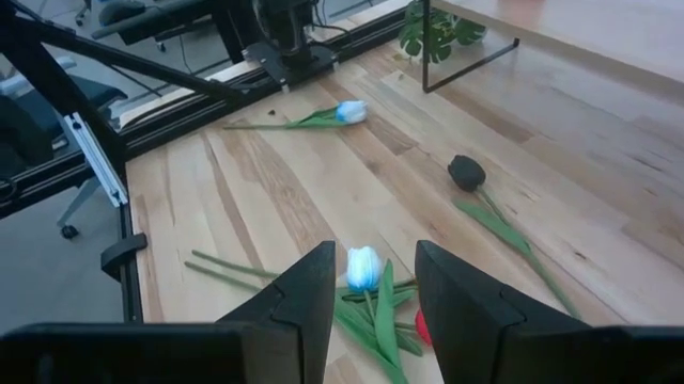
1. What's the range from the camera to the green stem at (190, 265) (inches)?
Its depth is about 16.6 inches.
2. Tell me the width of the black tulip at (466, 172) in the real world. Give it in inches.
Best guess: 1.6 inches.
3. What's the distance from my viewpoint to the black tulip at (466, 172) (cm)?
I'd say 40.0 centimeters.
